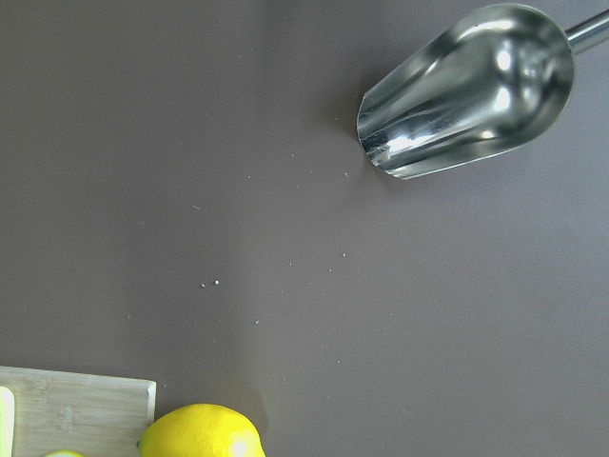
lens-to-metal scoop at 466,90 distance: 31.1 centimeters
depth to pixel 570,74: 29.6 centimeters
distance to pixel 442,343 minus distance to pixel 540,118: 4.8 centimeters
distance from the metal scoop at 466,90 to pixel 570,74: 6.7 centimeters
straight-line distance pixel 275,78 to pixel 275,39: 2.9 centimeters
pixel 442,343 to pixel 540,118 dist: 18.6 centimeters
